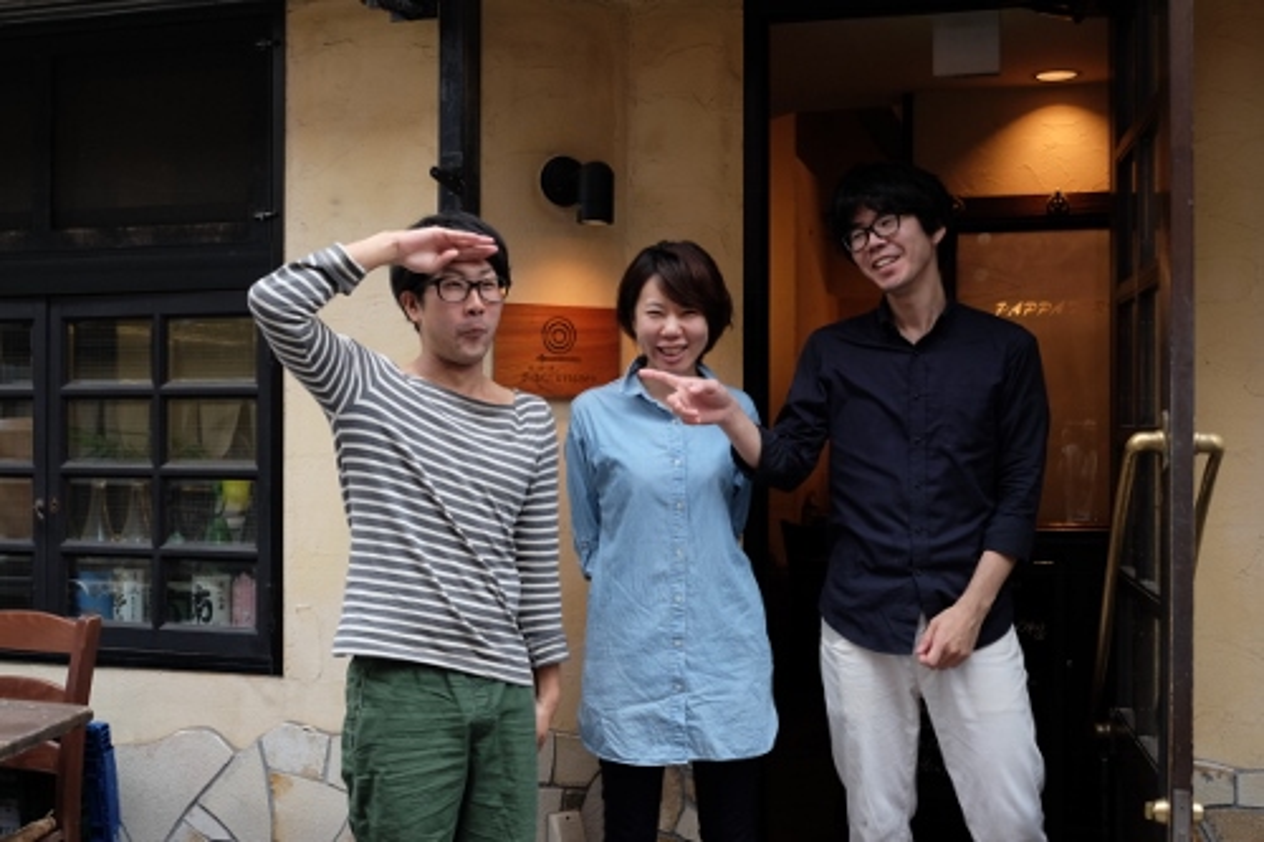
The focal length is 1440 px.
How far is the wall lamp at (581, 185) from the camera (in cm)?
310.0
